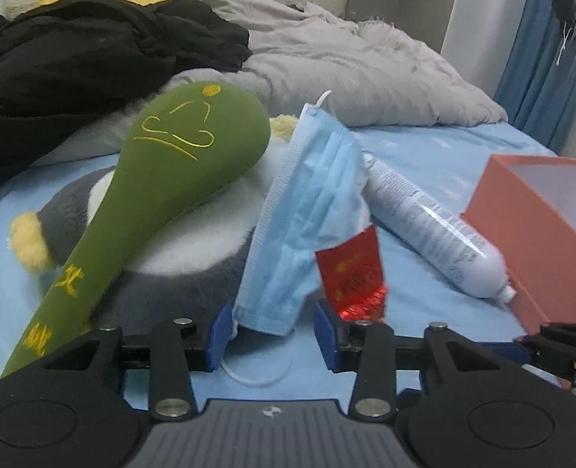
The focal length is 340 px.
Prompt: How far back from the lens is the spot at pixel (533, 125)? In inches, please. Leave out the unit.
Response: 70.0

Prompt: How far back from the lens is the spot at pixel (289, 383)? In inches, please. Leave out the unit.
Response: 9.1

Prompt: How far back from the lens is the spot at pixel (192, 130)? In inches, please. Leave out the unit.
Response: 7.8

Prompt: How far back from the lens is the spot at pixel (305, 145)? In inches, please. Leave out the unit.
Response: 9.8

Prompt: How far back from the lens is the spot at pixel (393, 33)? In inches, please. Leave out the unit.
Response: 40.8

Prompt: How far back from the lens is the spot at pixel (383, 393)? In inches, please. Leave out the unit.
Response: 2.6

